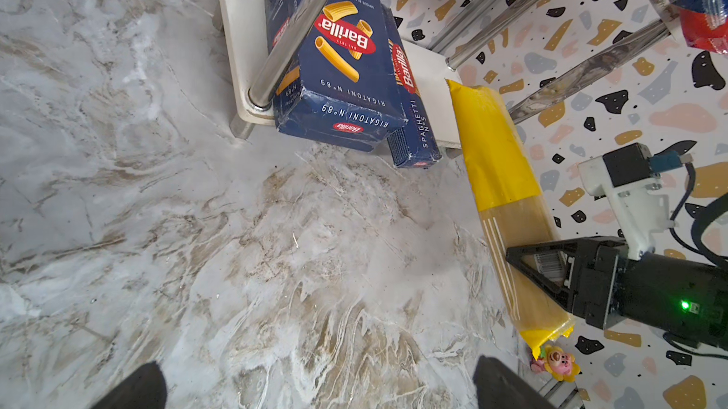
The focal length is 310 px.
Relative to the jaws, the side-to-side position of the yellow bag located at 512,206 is 8 in right.
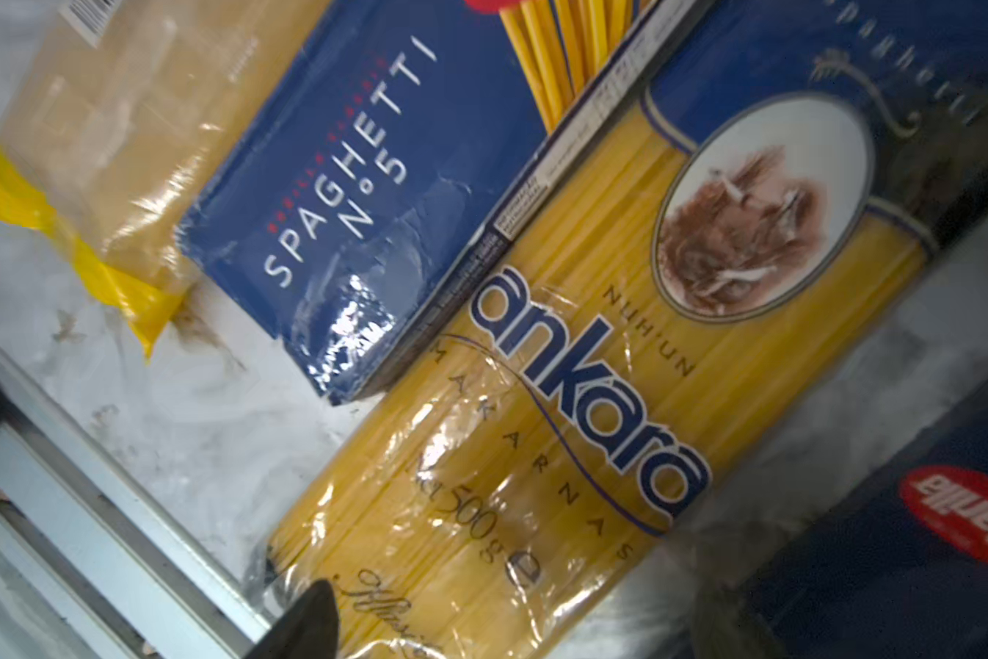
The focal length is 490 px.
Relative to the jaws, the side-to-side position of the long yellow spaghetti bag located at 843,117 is 3 in right.
